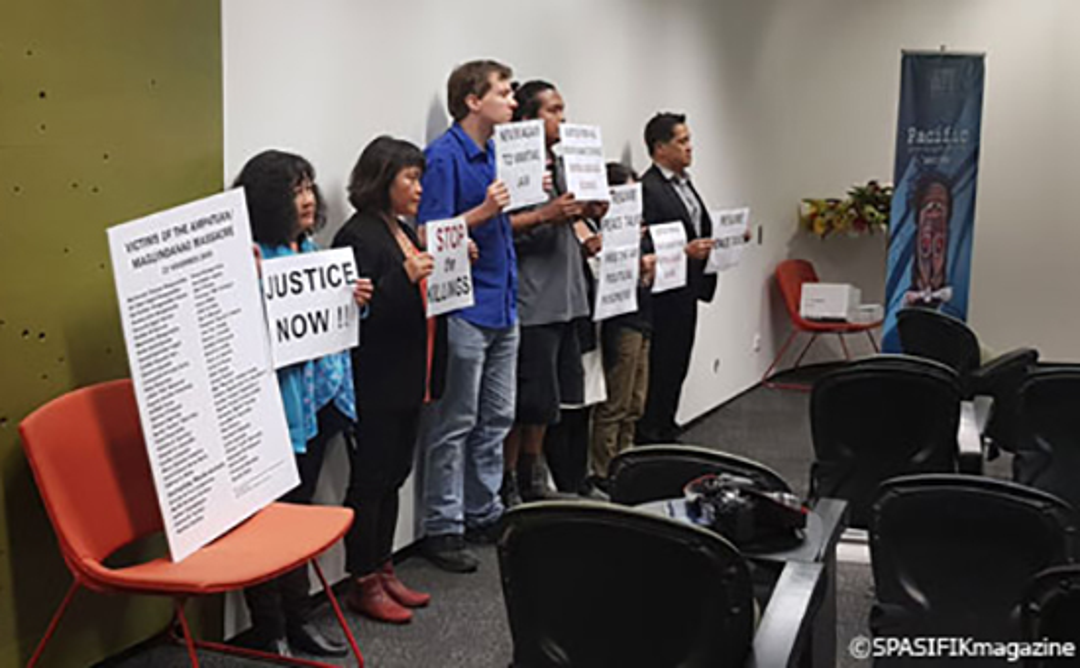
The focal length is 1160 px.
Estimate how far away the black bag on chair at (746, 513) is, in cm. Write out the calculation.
Edge pixels: (684, 492), (804, 534)
True size ≈ 28.4 cm
Size in the image = √((804 - 684)² + (534 - 492)²) = 127 px
Distance from the camera = focal length × true size / size in the image = 1160 × 28.4 / 127 = 259.4 cm
